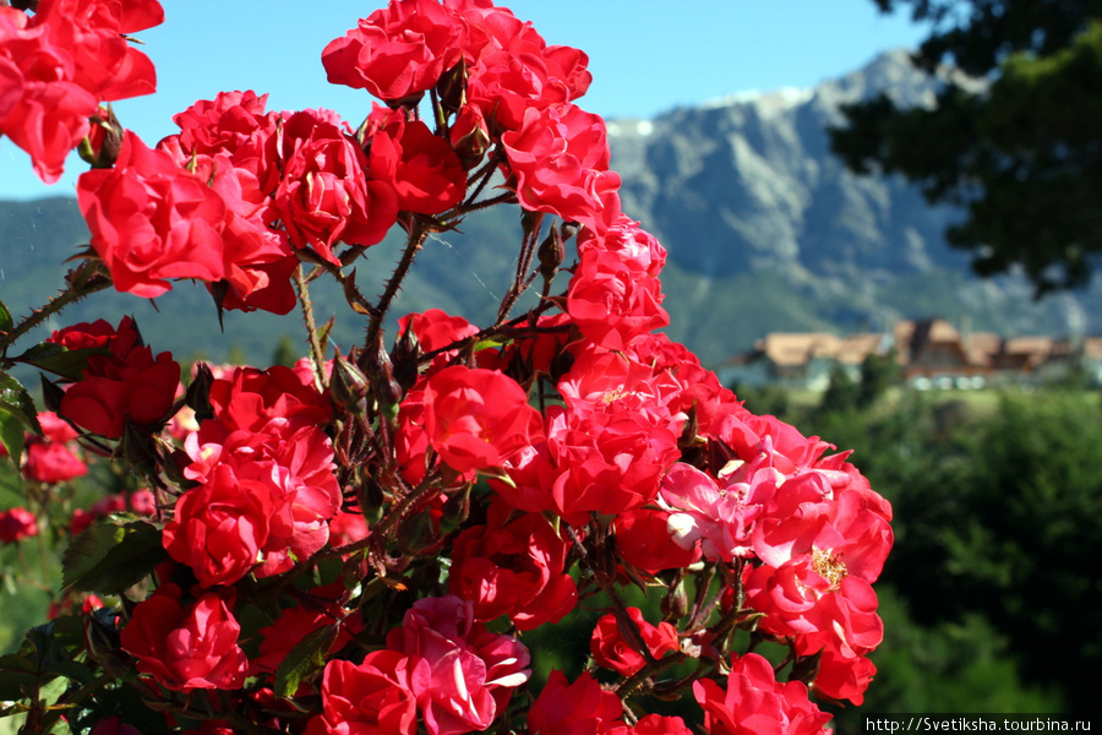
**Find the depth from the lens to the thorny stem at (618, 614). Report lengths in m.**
Roughly 0.594 m from the viewpoint.

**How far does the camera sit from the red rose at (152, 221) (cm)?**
It's about 47.9 cm away.

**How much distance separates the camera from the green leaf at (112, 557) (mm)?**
The depth is 561 mm.

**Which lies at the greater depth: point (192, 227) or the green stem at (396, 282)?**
the green stem at (396, 282)

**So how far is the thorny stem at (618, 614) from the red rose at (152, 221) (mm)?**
It comes to 265 mm.

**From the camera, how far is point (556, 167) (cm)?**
Around 56.4 cm.

